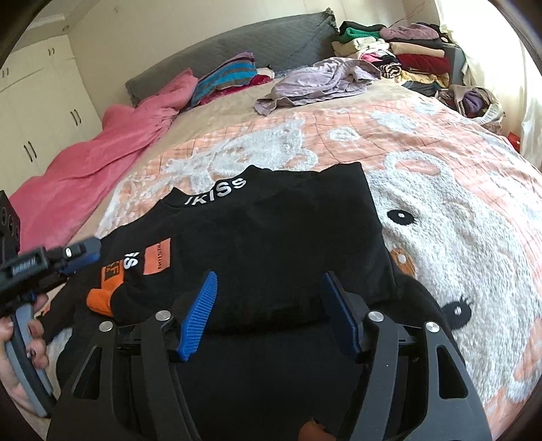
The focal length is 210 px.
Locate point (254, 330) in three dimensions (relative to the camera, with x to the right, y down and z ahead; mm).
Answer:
(-11, 80, 140)

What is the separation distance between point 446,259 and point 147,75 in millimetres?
2455

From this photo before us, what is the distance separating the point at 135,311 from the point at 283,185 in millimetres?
216

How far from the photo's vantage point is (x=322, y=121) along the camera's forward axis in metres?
0.403

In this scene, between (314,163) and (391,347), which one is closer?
(391,347)

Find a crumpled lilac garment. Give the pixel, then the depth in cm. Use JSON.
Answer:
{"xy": [322, 81], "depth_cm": 59.1}

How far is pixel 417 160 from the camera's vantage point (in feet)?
0.769

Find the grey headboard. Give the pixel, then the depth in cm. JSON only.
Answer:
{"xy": [257, 48], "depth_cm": 134.5}

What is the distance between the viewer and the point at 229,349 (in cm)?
12.9

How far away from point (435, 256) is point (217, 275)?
7.92 inches

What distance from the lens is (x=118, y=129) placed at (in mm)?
743

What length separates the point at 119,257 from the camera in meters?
0.240

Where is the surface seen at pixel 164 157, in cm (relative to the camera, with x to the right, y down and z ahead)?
(-27.0, -16.8, 46.8)

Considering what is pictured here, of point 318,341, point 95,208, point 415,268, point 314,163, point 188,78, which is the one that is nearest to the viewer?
point 318,341

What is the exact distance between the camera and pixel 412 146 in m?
0.262

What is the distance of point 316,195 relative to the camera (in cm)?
21.2

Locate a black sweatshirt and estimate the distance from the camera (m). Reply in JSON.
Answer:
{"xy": [271, 224], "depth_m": 0.209}

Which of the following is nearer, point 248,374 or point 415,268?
point 248,374

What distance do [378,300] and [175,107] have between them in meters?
1.664

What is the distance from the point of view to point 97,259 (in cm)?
24.9

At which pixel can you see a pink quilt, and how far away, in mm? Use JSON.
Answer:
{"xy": [95, 163], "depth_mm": 545}
